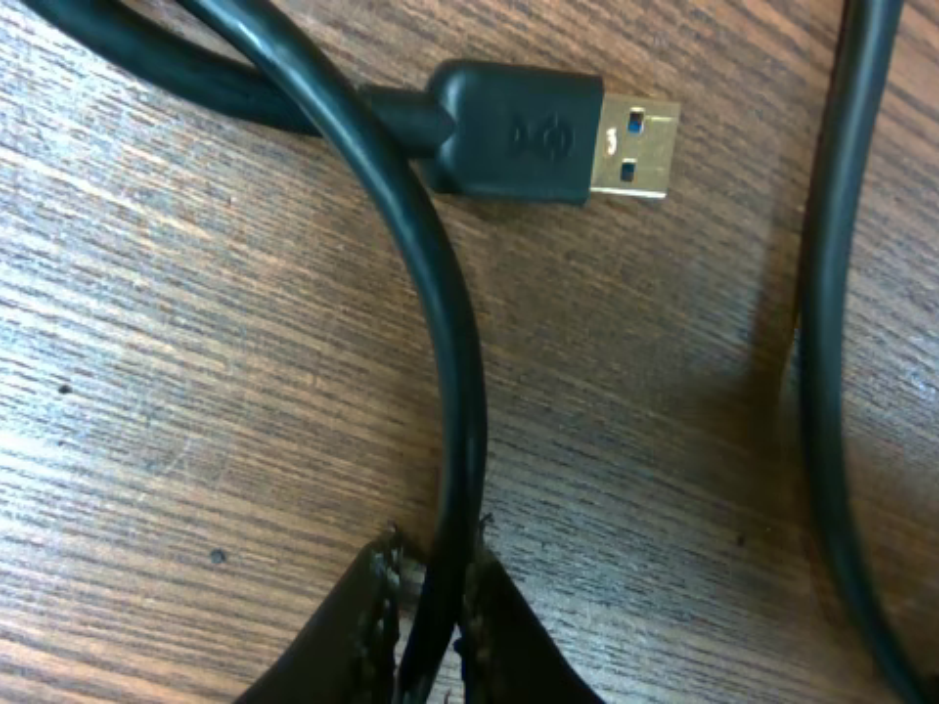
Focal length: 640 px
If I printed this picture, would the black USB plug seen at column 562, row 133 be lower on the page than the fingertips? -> no
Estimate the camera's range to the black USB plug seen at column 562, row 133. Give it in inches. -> 3.0
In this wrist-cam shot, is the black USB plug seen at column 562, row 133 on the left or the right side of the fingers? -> right
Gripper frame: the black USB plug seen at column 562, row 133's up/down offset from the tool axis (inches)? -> 2.5 up
